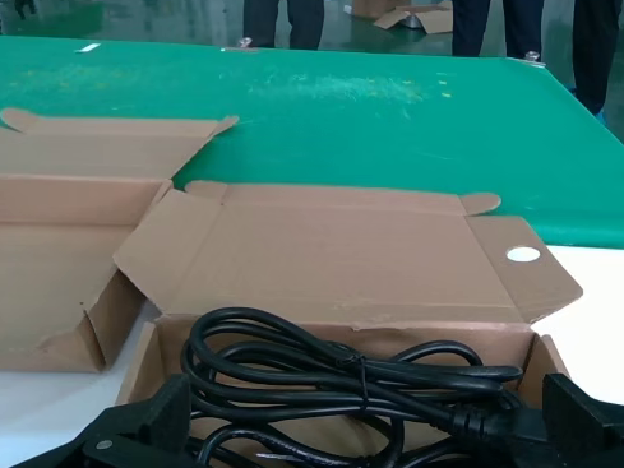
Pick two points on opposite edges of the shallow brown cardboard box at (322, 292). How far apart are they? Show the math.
Physical size ≈ 29.2 cm
Edges: (144, 292), (579, 292)
Size in pixels = 579 - 144 = 435 px
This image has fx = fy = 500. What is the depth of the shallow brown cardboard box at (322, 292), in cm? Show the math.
Depth = focal length × physical size / size in pixels = 500 × 29.2 / 435 = 33.6 cm
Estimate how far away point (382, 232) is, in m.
0.43
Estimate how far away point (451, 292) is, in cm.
34.7
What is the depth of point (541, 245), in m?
0.40
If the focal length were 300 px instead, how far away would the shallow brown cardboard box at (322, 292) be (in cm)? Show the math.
Depth = focal length × physical size / size in pixels = 300 × 29.2 / 435 = 20.1 cm
